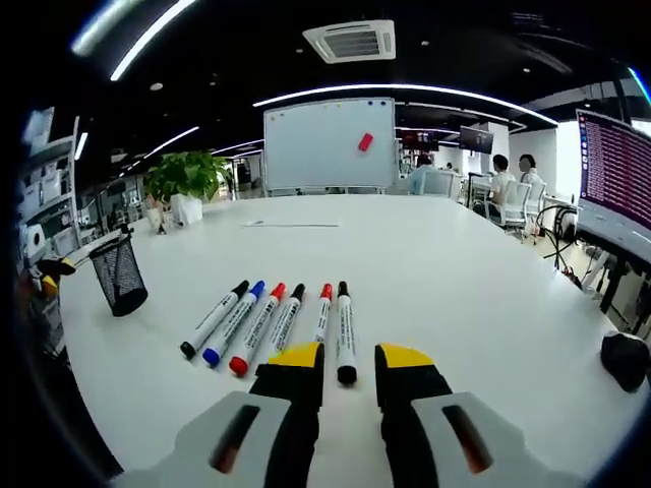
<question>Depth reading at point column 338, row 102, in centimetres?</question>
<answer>Relative to the camera, point column 338, row 102 sits at a depth of 114.0 centimetres.</answer>
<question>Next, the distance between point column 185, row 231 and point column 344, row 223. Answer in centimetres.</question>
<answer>Going straight from point column 185, row 231 to point column 344, row 223 covers 53.9 centimetres.</answer>
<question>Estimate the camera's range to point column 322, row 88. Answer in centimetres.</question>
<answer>The range from the camera to point column 322, row 88 is 332.0 centimetres.</answer>
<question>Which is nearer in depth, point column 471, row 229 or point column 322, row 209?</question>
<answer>Weighing point column 471, row 229 against point column 322, row 209 for camera distance, the nearer is point column 471, row 229.</answer>
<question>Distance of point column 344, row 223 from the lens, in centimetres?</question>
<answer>Point column 344, row 223 appears at a camera distance of 55.1 centimetres.</answer>
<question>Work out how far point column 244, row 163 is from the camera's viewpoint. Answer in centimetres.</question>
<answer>In camera coordinates, point column 244, row 163 has a depth of 467.2 centimetres.</answer>
